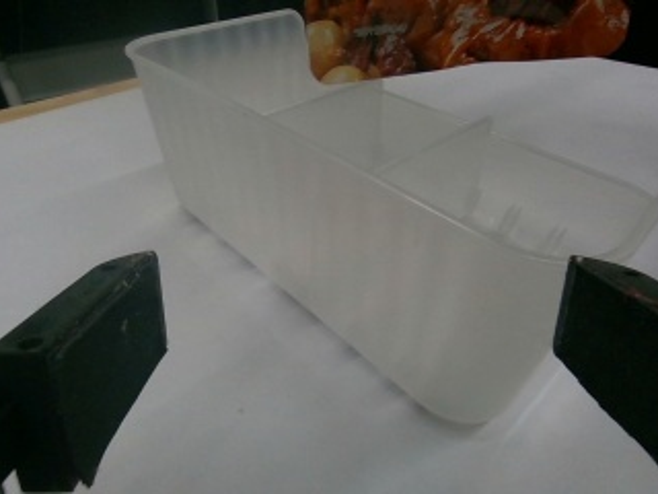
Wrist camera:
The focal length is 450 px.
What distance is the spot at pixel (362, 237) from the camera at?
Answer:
~6.2 in
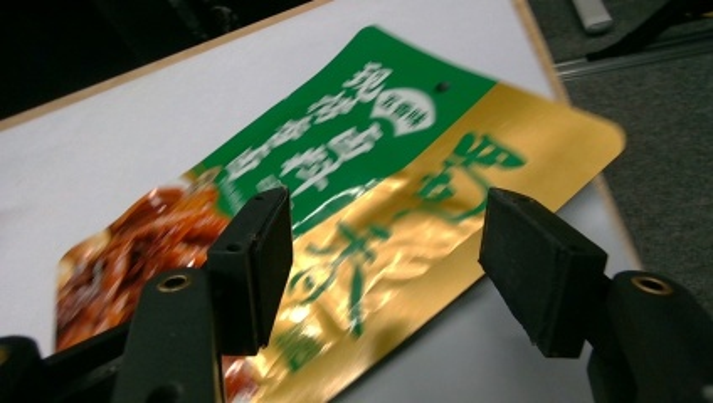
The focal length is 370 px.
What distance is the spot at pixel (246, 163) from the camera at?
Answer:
~7.5 in
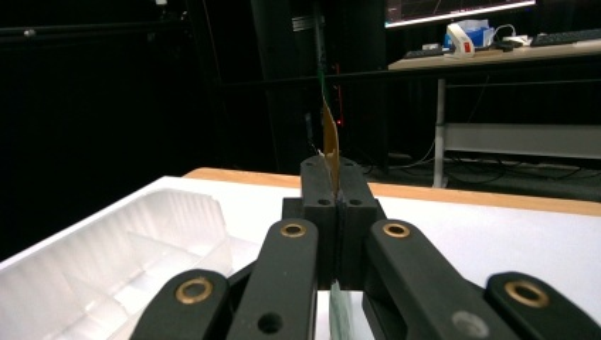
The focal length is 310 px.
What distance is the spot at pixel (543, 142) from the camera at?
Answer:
~57.0 in
